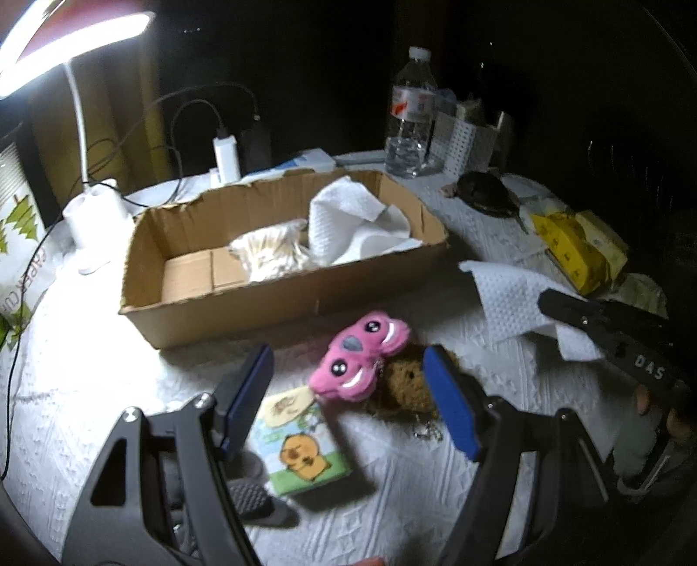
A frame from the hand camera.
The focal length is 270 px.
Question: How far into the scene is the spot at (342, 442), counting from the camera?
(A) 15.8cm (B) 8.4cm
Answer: (A) 15.8cm

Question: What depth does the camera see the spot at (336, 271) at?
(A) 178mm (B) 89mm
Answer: (A) 178mm

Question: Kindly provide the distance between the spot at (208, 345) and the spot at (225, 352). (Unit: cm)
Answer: 1.7cm

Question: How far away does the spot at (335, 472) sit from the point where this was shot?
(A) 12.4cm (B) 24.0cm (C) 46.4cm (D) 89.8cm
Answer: (A) 12.4cm

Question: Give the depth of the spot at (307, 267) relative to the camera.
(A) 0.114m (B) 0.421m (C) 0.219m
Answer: (C) 0.219m

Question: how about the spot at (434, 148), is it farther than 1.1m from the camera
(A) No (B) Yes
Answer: (A) No

